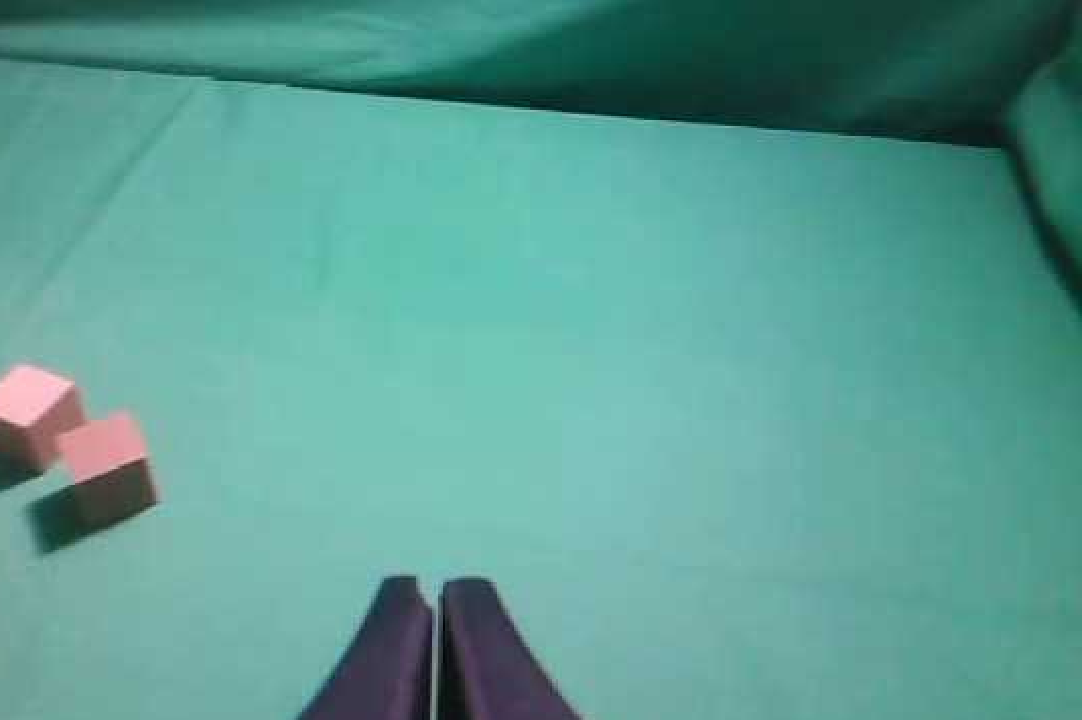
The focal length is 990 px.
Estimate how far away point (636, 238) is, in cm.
54.7
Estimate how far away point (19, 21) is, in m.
0.741
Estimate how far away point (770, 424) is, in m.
0.440
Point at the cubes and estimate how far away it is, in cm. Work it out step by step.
Pixel: (108, 465)
Endpoints: (92, 421), (121, 521)
Size in pixels = sqrt((121 - 92)**2 + (521 - 421)**2) = 104 px
Actual size ~ 4.3 cm
Distance from the camera = focal length * actual size / size in pixels = 990 * 4.3 / 104 = 40.9 cm
